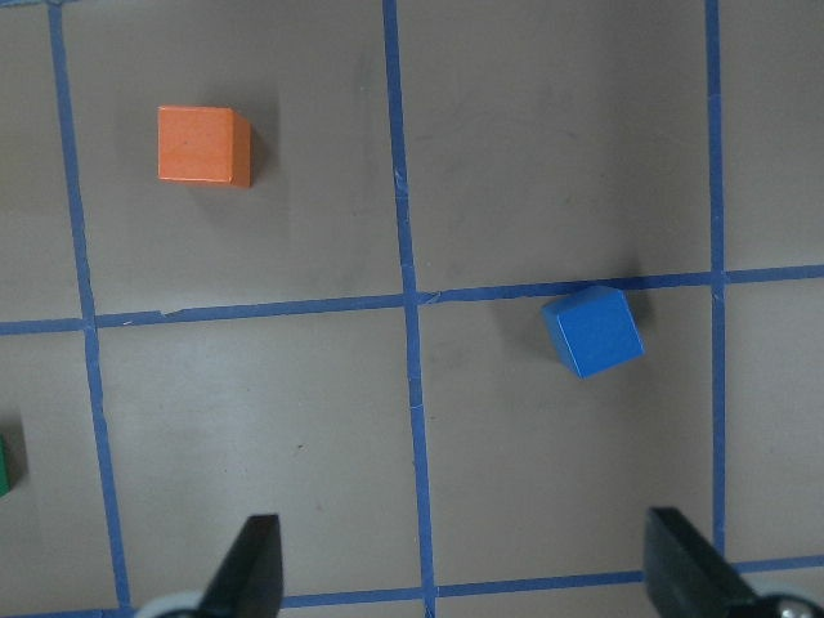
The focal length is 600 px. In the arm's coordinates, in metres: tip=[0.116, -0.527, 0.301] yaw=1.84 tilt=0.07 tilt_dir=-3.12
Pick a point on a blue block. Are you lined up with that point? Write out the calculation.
Blue block: pixel (590, 325)
Going straight down, the gripper lands at: (425, 366)
Offset right in the picture: about 0.113 m
Offset up in the picture: about 0.033 m
Picture right, in the arm's axes = (cos(yaw), sin(yaw)) = (cos(1.84), sin(1.84)) = (-0.266, 0.964)
Picture up, in the arm's axes = (-sin(yaw), cos(yaw)) = (-0.964, -0.266)
Move = offset right * picture right + offset up * picture up = 0.113 * (-0.266, 0.964) + 0.033 * (-0.964, -0.266) = (-0.062, 0.100) m
New position = tip + move = (0.116, -0.527) + (-0.062, 0.100) = (0.054, -0.427) m
Distance to move = sqrt((-0.062)^2 + 0.100^2) = 0.118 m
Lined up (within 0.02 m)? 0.118 >= 0.02, so no
